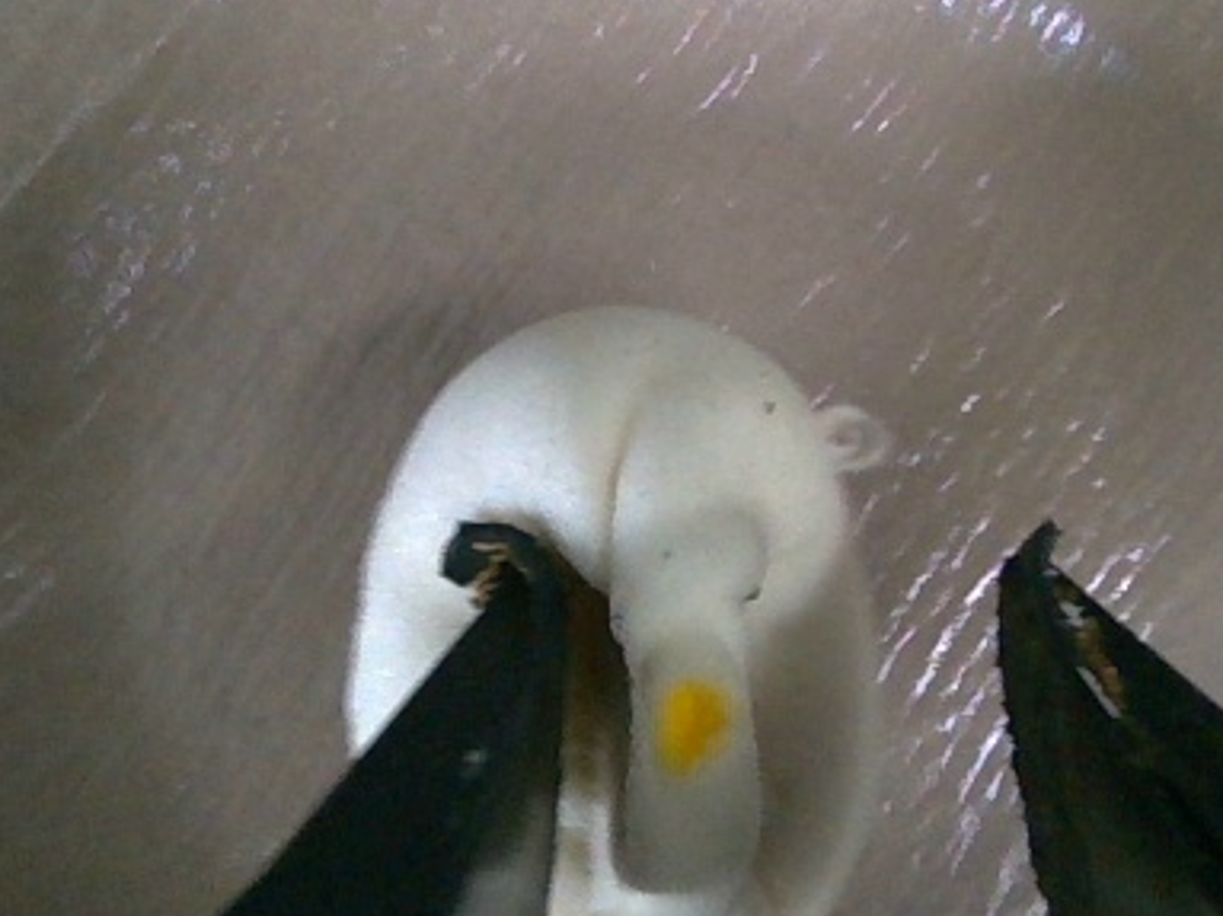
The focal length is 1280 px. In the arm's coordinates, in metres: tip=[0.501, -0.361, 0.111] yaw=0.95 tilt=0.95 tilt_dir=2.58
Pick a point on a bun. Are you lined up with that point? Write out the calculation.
Bun: pixel (720, 601)
Spot straight below the gripper: (763, 596)
Error right in the image ≈ -0.004 m
Error up in the image ≈ -0.003 m
Image right, in the arm's axes = (cos(yaw), sin(yaw)) = (cos(0.95), sin(0.95)) = (0.582, 0.813)
Image up, in the arm's axes = (-sin(yaw), cos(yaw)) = (-0.813, 0.582)
Move = error right × image right + error up × image up = -0.004 × (0.582, 0.813) + (-0.003) × (-0.813, 0.582) = (0.000, -0.005) m
Goal = tip + move = (0.501, -0.361) + (0.000, -0.005) = (0.501, -0.366) m
Length of the move = √(0.000² + (-0.005)²) = 0.005 m
Lined up (within 0.02 m)? 0.005 < 0.02, so yes
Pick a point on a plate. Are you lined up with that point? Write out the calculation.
Plate: pixel (911, 87)
Spot straight below the gripper: (763, 596)
Error right in the image ≈ 0.018 m
Error up in the image ≈ 0.061 m
Image right, in the arm's axes = (cos(yaw), sin(yaw)) = (cos(0.95), sin(0.95)) = (0.582, 0.813)
Image up, in the arm's axes = (-sin(yaw), cos(yaw)) = (-0.813, 0.582)
Move = error right × image right + error up × image up = 0.018 × (0.582, 0.813) + 0.061 × (-0.813, 0.582) = (-0.039, 0.050) m
Goal = tip + move = (0.501, -0.361) + (-0.039, 0.050) = (0.462, -0.311) m
Length of the move = √((-0.039)² + 0.050²) = 0.063 m
Lined up (within 0.02 m)? 0.063 ≥ 0.02, so no
